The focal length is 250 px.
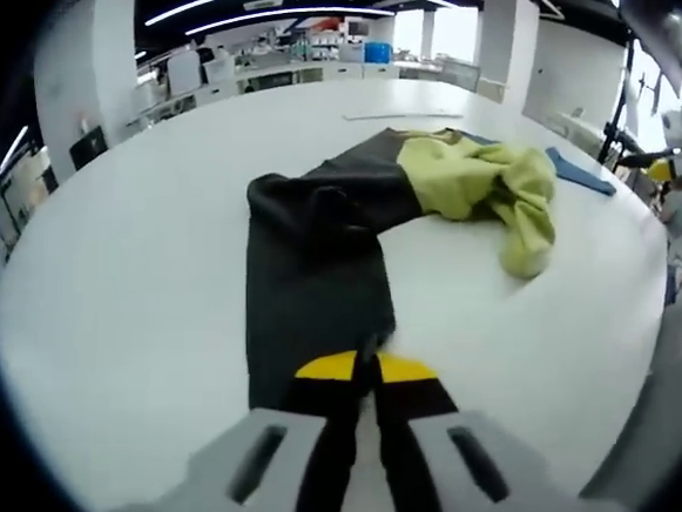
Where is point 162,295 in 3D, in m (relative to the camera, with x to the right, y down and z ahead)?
(-0.148, 0.033, 0.164)

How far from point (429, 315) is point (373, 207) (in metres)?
0.11

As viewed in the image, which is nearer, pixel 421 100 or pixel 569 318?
pixel 569 318

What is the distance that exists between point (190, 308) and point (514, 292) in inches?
9.56

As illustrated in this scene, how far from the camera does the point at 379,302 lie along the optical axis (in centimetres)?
15.1

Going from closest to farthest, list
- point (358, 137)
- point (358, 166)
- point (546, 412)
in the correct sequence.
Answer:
point (546, 412) → point (358, 166) → point (358, 137)

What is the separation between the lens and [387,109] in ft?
1.54

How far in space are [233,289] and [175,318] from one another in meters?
0.05

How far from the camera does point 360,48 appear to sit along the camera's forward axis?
6.738 feet

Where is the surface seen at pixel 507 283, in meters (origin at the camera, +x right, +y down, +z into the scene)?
(0.128, 0.022, 0.159)

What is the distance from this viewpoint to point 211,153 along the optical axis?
350mm

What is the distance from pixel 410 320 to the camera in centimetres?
14.7

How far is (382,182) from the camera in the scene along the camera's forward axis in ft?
0.70

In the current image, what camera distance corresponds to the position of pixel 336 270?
169mm

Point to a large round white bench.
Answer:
(119, 280)

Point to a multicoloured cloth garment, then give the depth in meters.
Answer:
(329,244), 0.177 meters

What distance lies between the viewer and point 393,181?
21.4cm

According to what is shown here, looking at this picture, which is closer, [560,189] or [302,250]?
[302,250]

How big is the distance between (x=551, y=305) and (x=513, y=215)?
0.287 ft
